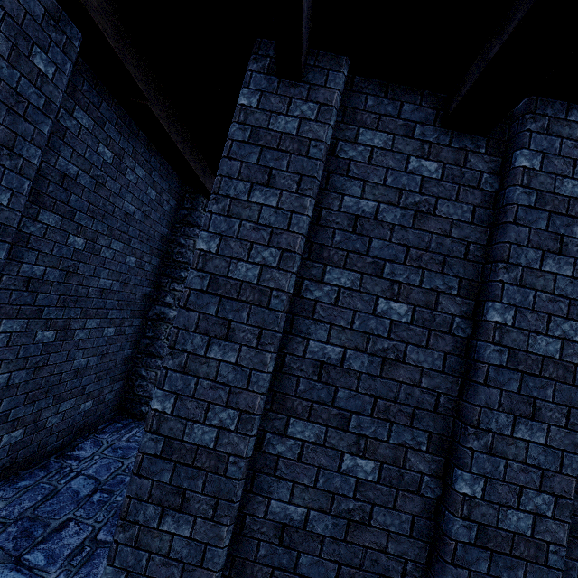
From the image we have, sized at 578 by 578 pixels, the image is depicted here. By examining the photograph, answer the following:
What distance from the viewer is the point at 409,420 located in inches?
107

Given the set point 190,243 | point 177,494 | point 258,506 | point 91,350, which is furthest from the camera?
point 190,243

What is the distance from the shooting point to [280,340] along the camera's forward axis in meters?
2.79

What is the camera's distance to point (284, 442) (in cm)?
272

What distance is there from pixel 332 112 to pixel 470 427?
317cm

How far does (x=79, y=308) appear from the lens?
492 centimetres

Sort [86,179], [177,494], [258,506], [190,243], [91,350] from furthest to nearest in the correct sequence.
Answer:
[190,243], [91,350], [86,179], [258,506], [177,494]

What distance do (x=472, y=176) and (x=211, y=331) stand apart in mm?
3012

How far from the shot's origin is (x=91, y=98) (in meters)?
4.15

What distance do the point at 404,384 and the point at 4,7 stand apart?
511cm

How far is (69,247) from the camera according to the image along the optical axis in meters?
4.41

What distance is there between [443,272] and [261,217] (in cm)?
186

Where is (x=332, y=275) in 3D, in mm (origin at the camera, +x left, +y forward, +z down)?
(-435, 2869, -139)

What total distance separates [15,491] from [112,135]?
550 centimetres

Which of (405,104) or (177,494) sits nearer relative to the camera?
(177,494)

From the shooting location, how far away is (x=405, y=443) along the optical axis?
2.70 m

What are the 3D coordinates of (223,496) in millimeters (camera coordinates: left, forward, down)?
(566, 2496, 1790)

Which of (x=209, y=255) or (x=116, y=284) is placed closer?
(x=209, y=255)

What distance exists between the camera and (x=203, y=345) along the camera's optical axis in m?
2.63

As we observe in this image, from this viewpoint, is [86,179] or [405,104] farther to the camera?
[86,179]

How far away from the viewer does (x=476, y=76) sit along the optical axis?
7.91 ft

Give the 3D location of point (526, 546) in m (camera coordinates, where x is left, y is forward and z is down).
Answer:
(-1.98, 2.41, 2.15)

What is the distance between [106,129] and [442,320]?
17.9ft
